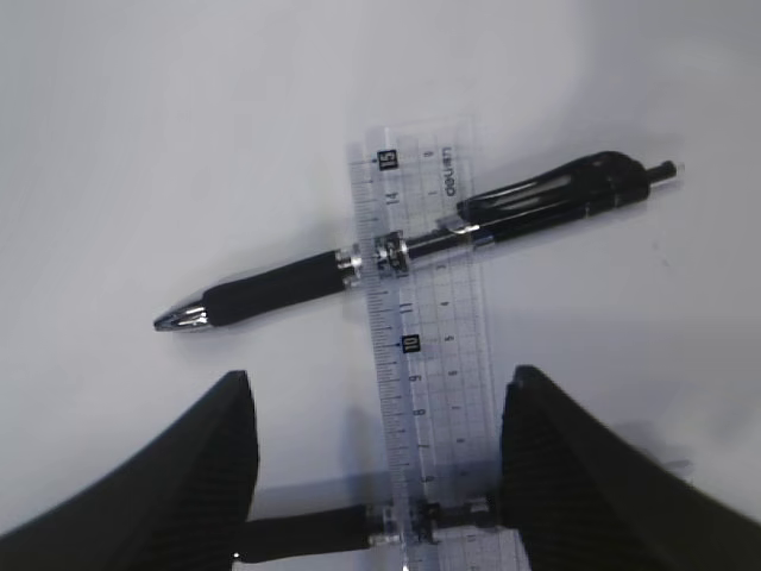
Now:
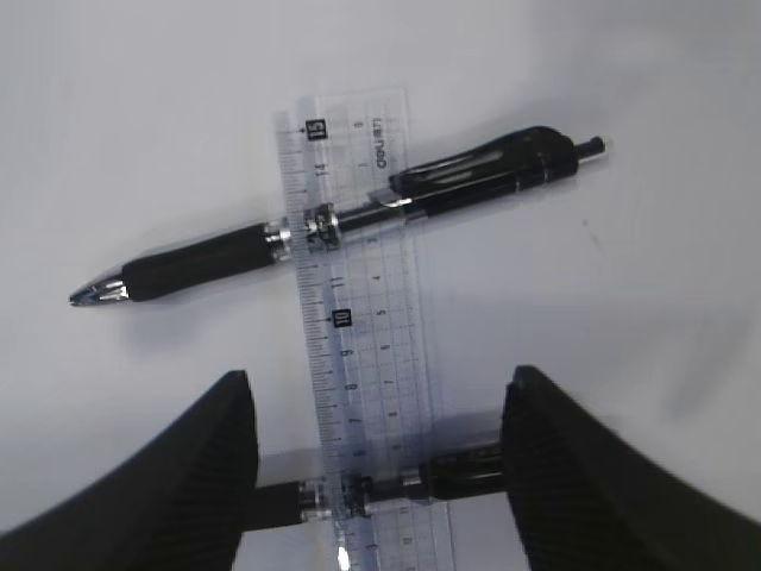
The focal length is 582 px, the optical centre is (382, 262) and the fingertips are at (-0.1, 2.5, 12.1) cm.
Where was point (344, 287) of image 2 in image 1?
[413, 313]
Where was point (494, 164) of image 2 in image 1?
[562, 190]
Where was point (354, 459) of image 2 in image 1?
[422, 485]
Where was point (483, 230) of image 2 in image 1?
[551, 255]
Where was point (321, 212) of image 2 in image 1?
[391, 239]
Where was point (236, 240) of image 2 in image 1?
[309, 267]
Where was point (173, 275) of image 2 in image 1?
[250, 301]
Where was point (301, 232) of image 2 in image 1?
[372, 259]
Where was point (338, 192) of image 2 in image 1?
[407, 219]
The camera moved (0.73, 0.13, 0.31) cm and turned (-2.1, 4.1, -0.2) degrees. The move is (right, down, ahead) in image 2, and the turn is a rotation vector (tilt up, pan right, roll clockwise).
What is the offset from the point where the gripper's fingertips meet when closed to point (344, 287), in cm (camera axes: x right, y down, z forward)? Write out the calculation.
In image 1: (413, 313)
Lens distortion: small
Without the rotation = (413, 313) rotated by (2.1, -4.1, 0.2) degrees = (371, 292)
Shift in x = 371 − 344 = 27 px
Pixels from centre = 371 − 382 = -11 px
Depth = (focal length × move right − pixels from centre × move ahead) ÷ shift = (582 × 0.73 − (-11) × 0.31) ÷ 27 = (424.86 − (-3.41)) ÷ 27 = 428.27 ÷ 27 = 15.9 cm
Right of the camera = (x − centre x) × depth ÷ focal length = (344 − 382) × 15.9 ÷ 582 = -1.0 cm
Down from the camera = (y − centre y) × depth ÷ focal length = (287 − 262) × 15.9 ÷ 582 = 0.7 cm
From the fingertips = (right, down, depth) − fingertips = (-1.0, 0.7, 15.9) − (-0.1, 2.5, 12.1) = (-0.9, -1.8, 3.8) cm
Between the fingers? no
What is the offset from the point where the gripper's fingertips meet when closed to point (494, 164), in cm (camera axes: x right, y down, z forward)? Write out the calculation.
In image 1: (562, 190)
Lens distortion: small
Without the rotation = (562, 190) rotated by (2.1, -4.1, 0.2) degrees = (518, 170)
Shift in x = 518 − 494 = 24 px
Pixels from centre = 518 − 382 = 136 px
Depth = (focal length × move right − pixels from centre × move ahead) ÷ shift = (582 × 0.73 − 136 × 0.31) ÷ 24 = (424.86 − 42.16) ÷ 24 = 382.7 ÷ 24 = 15.9 cm
Right of the camera = (x − centre x) × depth ÷ focal length = (494 − 382) × 15.9 ÷ 582 = 3.1 cm
Down from the camera = (y − centre y) × depth ÷ focal length = (164 − 262) × 15.9 ÷ 582 = -2.7 cm
From the fingertips = (right, down, depth) − fingertips = (3.1, -2.7, 15.9) − (-0.1, 2.5, 12.1) = (3.2, -5.2, 3.8) cm
Between the fingers? no
